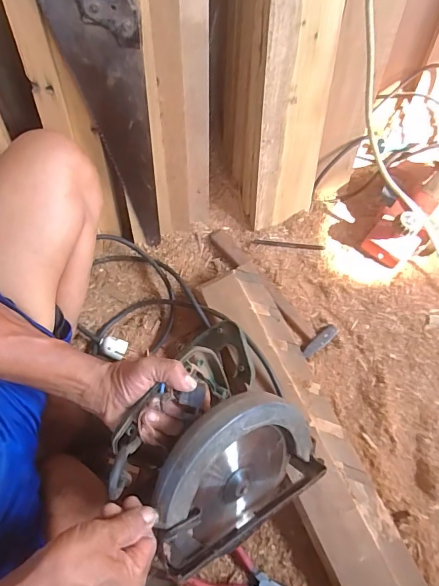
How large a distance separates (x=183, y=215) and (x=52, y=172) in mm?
331

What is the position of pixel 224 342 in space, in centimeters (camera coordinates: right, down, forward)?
(0.3, 8.0, 66.2)

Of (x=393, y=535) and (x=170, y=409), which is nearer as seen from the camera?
(x=170, y=409)

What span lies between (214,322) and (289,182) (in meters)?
0.286

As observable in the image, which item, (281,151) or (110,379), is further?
(281,151)

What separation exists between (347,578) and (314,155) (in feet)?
2.119

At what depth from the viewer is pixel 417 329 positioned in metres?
0.768

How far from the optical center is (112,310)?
738mm

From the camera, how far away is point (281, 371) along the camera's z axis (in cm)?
66.8

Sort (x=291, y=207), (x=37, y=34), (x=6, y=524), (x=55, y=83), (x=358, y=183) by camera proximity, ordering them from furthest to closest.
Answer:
1. (x=358, y=183)
2. (x=291, y=207)
3. (x=55, y=83)
4. (x=37, y=34)
5. (x=6, y=524)

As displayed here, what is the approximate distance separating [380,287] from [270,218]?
23.6cm

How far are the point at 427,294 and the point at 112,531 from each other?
678 mm

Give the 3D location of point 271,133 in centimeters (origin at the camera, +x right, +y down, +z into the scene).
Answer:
(7.8, -26.0, 68.2)

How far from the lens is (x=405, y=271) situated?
80.8cm

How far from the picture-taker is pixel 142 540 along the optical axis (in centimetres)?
37.4

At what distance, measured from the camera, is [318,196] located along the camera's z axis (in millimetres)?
846

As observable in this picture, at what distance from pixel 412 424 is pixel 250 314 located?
319 mm

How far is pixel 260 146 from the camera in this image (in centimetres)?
69.7

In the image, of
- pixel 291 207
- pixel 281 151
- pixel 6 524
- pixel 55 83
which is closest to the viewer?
pixel 6 524

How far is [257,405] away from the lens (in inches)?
17.01

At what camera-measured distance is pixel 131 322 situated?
73.1 cm

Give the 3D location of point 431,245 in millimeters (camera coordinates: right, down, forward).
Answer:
(383, -87, 813)

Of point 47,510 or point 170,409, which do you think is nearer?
point 170,409
